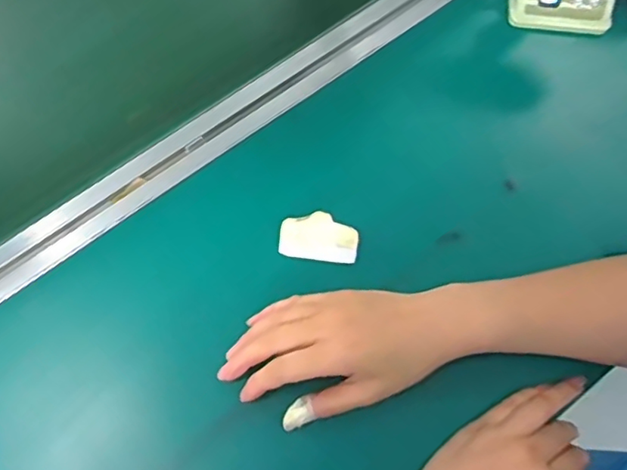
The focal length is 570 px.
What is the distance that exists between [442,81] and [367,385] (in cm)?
31.8

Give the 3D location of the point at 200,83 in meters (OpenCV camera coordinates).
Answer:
(-0.226, -0.304, 1.127)

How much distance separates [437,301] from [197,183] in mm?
381

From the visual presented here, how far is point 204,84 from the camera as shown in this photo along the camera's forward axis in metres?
1.125

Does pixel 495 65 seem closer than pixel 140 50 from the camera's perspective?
Yes

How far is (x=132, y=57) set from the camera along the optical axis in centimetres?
109.9

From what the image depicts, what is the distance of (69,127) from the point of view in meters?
1.172

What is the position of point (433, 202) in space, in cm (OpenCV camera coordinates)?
(12.7, -3.4, 61.4)

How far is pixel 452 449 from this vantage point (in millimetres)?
354

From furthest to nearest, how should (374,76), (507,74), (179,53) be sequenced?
(179,53)
(374,76)
(507,74)

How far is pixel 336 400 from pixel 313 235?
0.398ft

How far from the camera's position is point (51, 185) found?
4.007 ft

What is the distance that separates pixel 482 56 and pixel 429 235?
198 millimetres

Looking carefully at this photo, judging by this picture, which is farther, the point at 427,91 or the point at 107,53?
the point at 107,53

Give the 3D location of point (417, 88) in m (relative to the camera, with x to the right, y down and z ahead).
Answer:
(0.101, -0.144, 0.566)

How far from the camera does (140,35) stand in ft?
3.500

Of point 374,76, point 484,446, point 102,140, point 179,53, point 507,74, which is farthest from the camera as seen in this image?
point 102,140

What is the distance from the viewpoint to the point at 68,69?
43.52 inches

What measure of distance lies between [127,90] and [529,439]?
40.46 inches

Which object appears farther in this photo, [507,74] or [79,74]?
[79,74]

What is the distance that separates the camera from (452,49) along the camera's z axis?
0.533 m

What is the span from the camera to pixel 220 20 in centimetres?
104.3

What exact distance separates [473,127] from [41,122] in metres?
0.949
